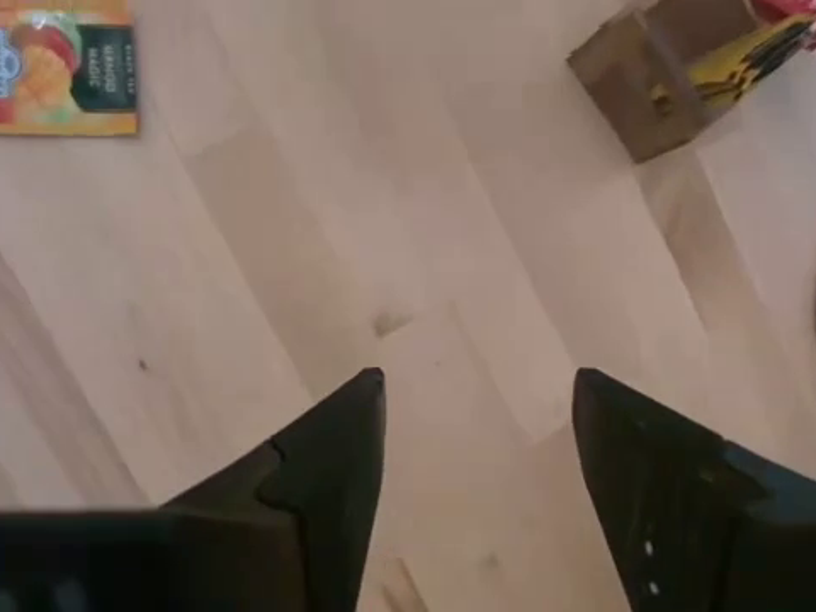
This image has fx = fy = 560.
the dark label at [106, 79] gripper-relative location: Left by 18 cm, up by 6 cm, forward by 20 cm
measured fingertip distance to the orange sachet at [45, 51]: 29 cm
